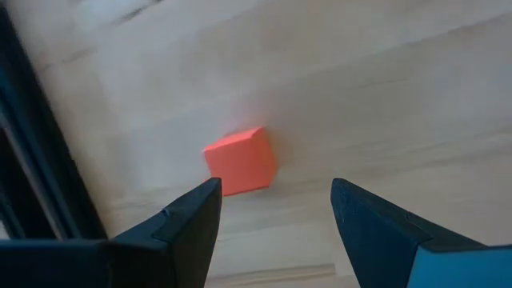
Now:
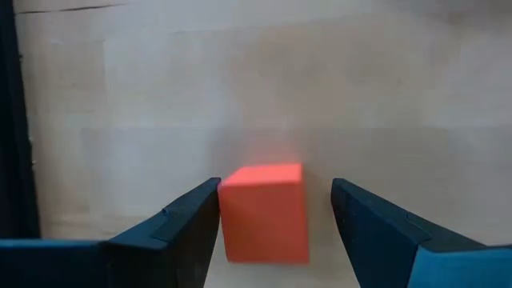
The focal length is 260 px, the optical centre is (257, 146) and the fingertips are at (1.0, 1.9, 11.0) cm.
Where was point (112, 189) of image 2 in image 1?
[137, 173]
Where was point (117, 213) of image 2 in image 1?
[146, 189]
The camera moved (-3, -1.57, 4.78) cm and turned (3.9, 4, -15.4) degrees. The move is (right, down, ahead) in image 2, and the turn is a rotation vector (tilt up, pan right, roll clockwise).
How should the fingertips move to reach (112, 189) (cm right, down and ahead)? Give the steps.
In image 1: (137, 173)
Lens distortion: small
With the camera's turn undone = (137, 173) rotated by (-3.9, -4, 15.4) degrees = (108, 155)
Disparity in y = 155 - 189 = -34 px
Pixels from centre = 155 - 146 = 9 px
Depth = (focal length · move down - pixels from centre · move ahead) / disparity = (260 · (-1.57) - 9 · 4.78) / (-34) = (-408.2 - 43.02) / (-34) = -451.22 / (-34) = 13.3 cm
Right of the camera = (x - centre x) · depth / focal length = (112 - 257) · 13.3 / 260 = -7.4 cm
Down from the camera = (y - centre y) · depth / focal length = (189 - 146) · 13.3 / 260 = 2.2 cm
Offset = (right, down, depth) - fingertips = (-7.4, 2.2, 13.3) - (1.0, 1.9, 11.0) = (-8.4, 0.3, 2.3) cm
Between the fingers? no
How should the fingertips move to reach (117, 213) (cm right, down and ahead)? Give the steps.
In image 1: (146, 189)
Lens distortion: small
With the camera's turn undone = (146, 189) rotated by (-3.9, -4, 15.4) degrees = (112, 174)
Disparity in y = 174 - 213 = -39 px
Pixels from centre = 174 - 146 = 28 px
Depth = (focal length · move down - pixels from centre · move ahead) / disparity = (260 · (-1.57) - 28 · 4.78) / (-39) = (-408.2 - 133.84) / (-39) = -542.04 / (-39) = 13.9 cm
Right of the camera = (x - centre x) · depth / focal length = (117 - 257) · 13.9 / 260 = -7.5 cm
Down from the camera = (y - centre y) · depth / focal length = (213 - 146) · 13.9 / 260 = 3.6 cm
Offset = (right, down, depth) - fingertips = (-7.5, 3.6, 13.9) - (1.0, 1.9, 11.0) = (-8.5, 1.7, 2.9) cm
Between the fingers? no
